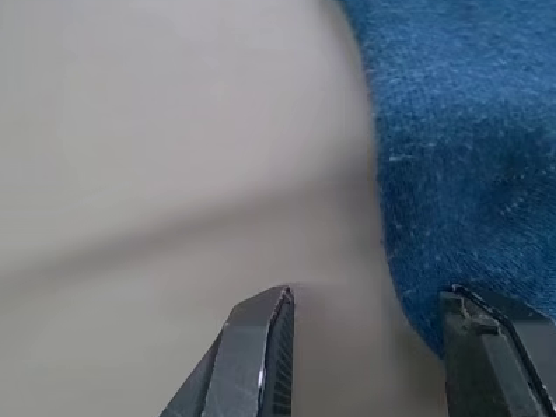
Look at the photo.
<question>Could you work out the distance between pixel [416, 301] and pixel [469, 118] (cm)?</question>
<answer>From pixel [416, 301] to pixel [469, 118] it is 3.4 cm.</answer>
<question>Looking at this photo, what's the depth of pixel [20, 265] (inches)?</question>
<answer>The estimated depth of pixel [20, 265] from the camera is 4.2 in.</answer>
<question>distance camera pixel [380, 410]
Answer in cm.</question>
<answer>The camera sees pixel [380, 410] at a depth of 9.6 cm.</answer>
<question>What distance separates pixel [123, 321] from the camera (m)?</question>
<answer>In camera coordinates, pixel [123, 321] has a depth of 0.102 m.</answer>
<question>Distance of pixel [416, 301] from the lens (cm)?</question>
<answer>Pixel [416, 301] lies at roughly 9.6 cm from the camera.</answer>
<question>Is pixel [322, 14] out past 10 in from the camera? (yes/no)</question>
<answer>no</answer>
